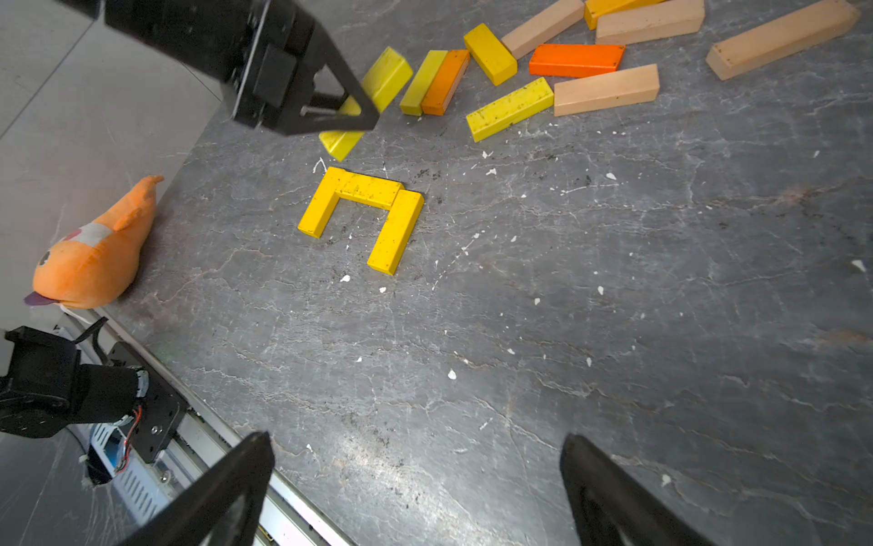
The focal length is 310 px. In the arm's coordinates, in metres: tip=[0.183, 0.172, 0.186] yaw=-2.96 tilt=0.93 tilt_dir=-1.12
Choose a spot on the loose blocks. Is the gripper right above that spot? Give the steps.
Loose blocks: pixel (607, 90)
Spot straight below the gripper: (496, 431)
Offset right in the picture ≈ 0.139 m
Offset up in the picture ≈ 0.285 m
Picture right, in the arm's axes = (cos(yaw), sin(yaw)) = (cos(-2.96), sin(-2.96)) = (-0.984, -0.181)
Picture up, in the arm's axes = (-sin(yaw), cos(yaw)) = (0.181, -0.984)
Move = offset right × picture right + offset up × picture up = 0.139 × (-0.984, -0.181) + 0.285 × (0.181, -0.984) = (-0.085, -0.306) m
New position = tip + move = (0.183, 0.172) + (-0.085, -0.306) = (0.098, -0.134) m
Length of the move = √((-0.085)² + (-0.306)²) = 0.318 m
Lined up (within 0.02 m)? 0.318 ≥ 0.02, so no
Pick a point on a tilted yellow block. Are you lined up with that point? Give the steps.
Tilted yellow block: pixel (390, 75)
Spot straight below the gripper: (496, 431)
Offset right in the picture ≈ -0.039 m
Offset up in the picture ≈ 0.234 m
Picture right, in the arm's axes = (cos(yaw), sin(yaw)) = (cos(-2.96), sin(-2.96)) = (-0.984, -0.181)
Picture up, in the arm's axes = (-sin(yaw), cos(yaw)) = (0.181, -0.984)
Move = offset right × picture right + offset up × picture up = -0.039 × (-0.984, -0.181) + 0.234 × (0.181, -0.984) = (0.081, -0.223) m
New position = tip + move = (0.183, 0.172) + (0.081, -0.223) = (0.264, -0.051) m
Length of the move = √(0.081² + (-0.223)²) = 0.237 m
Lined up (within 0.02 m)? 0.237 ≥ 0.02, so no
